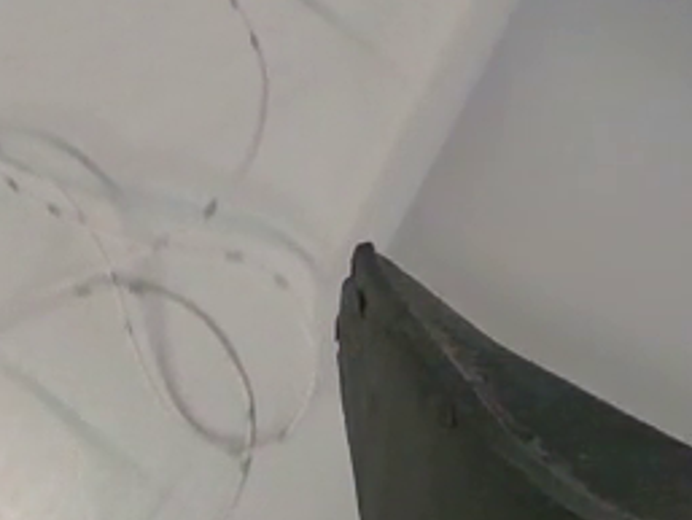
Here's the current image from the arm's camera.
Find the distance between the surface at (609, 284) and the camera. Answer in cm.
31.8 cm

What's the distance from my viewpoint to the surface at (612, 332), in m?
0.320 m

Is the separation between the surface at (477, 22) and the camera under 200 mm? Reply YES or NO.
NO

